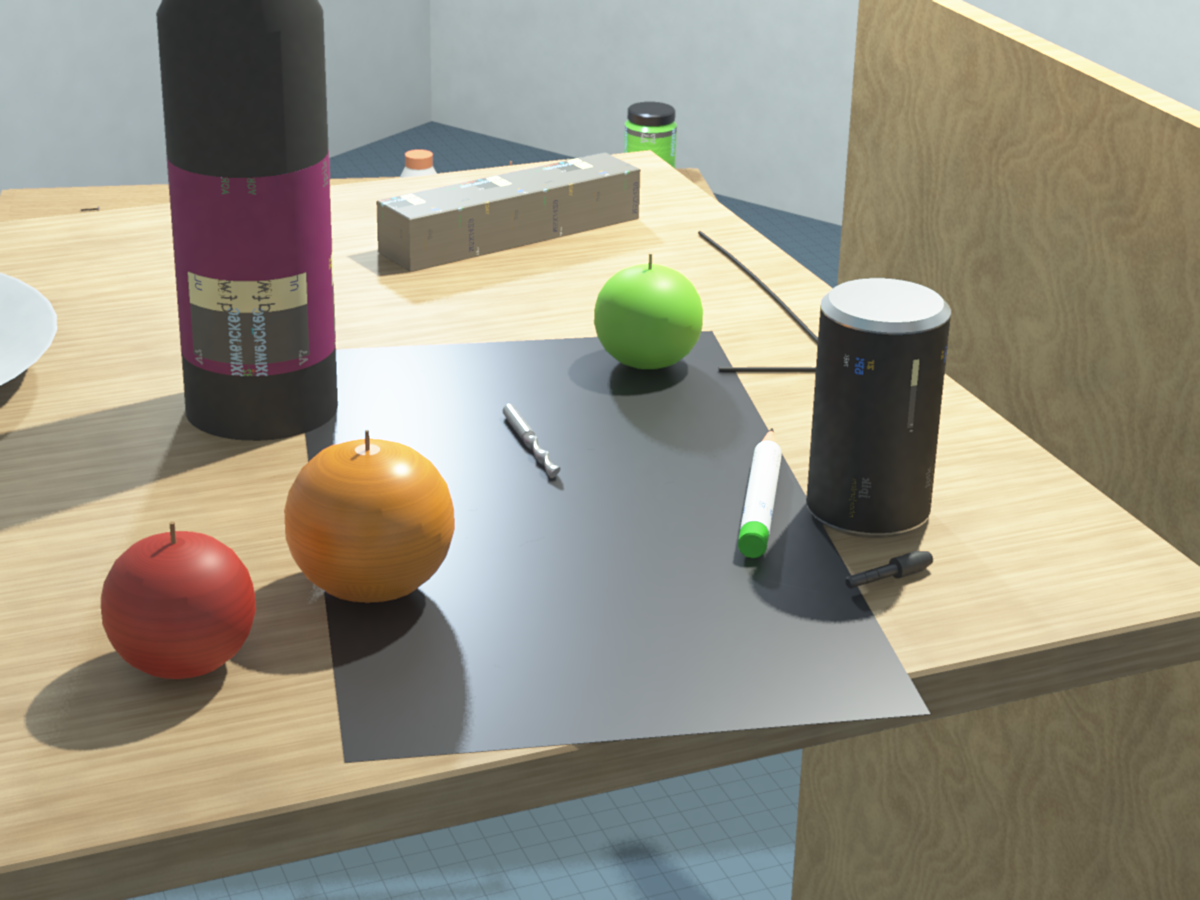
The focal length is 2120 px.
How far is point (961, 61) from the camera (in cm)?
156.6
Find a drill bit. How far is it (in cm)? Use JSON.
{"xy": [529, 439], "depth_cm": 118.6}
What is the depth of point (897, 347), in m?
1.049
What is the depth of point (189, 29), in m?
1.090
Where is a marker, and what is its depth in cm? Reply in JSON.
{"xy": [760, 498], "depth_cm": 110.6}
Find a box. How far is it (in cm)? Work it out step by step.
Location: (507, 211)
Endpoints: (501, 174), (516, 246)
Span in the image = sqrt((516 - 501)^2 + (246 - 174)^2) = 74 px
Real span ≈ 5.4 cm
Distance from the camera = focal length * real span / span in the image = 2120 * 5.4 / 74 = 154.7 cm
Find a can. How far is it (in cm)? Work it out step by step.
Location: (877, 406)
Endpoints: (864, 537), (888, 279)
Span in the image = sqrt((888 - 864)^2 + (537 - 279)^2) = 259 px
Real span ≈ 13.4 cm
Distance from the camera = focal length * real span / span in the image = 2120 * 13.4 / 259 = 109.7 cm
